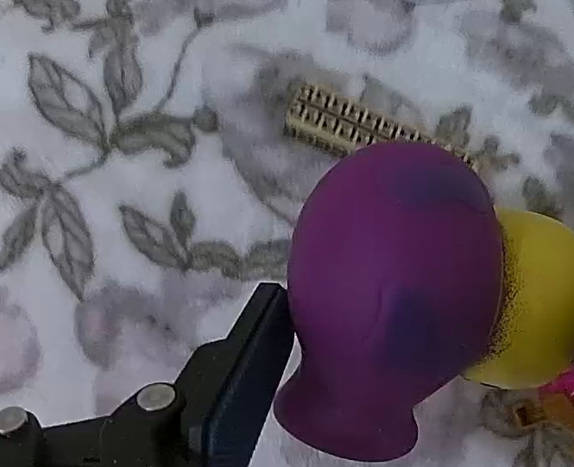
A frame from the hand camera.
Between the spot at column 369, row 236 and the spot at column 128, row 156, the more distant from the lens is the spot at column 128, row 156.
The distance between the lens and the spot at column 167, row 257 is 19.5 centimetres.
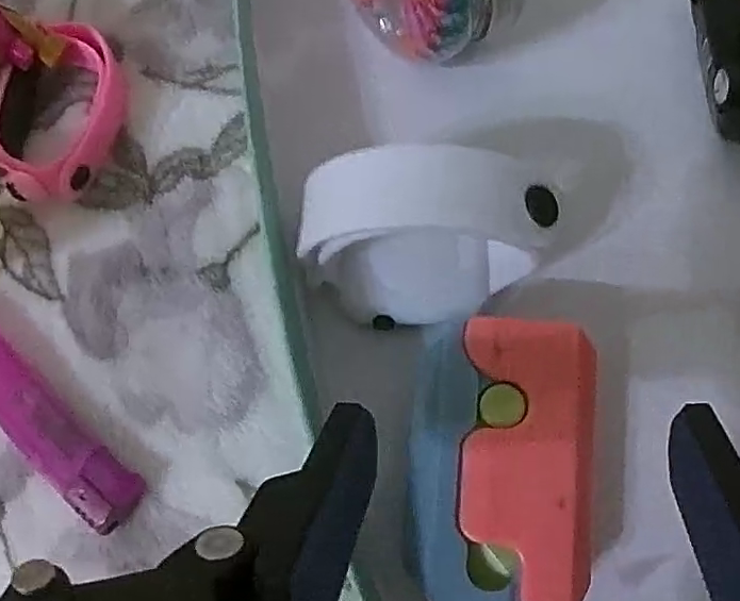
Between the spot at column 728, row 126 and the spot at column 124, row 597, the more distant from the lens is the spot at column 728, row 126.
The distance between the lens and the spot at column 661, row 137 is 18.1 centimetres.
